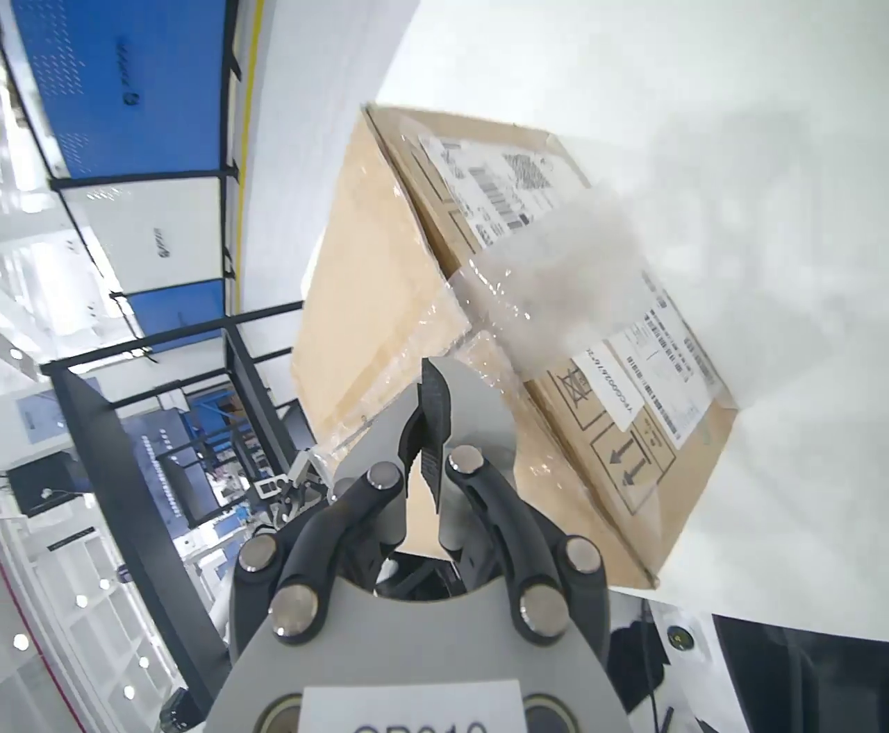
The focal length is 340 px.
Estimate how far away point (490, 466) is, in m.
0.081
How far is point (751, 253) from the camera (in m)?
0.183
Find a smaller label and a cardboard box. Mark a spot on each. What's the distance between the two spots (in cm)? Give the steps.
Smaller label: pixel (467, 706), depth ~ 4.4 cm
Cardboard box: pixel (399, 232), depth ~ 15.9 cm
Offset across the image ~ 11.3 cm
Depth offset = 15.9 - 4.4 = 11.5 cm
Straight-line distance = sqrt(offset across the image**2 + depth offset**2) = sqrt(11.3**2 + 11.5**2) = 16.1 cm
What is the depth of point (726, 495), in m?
0.238
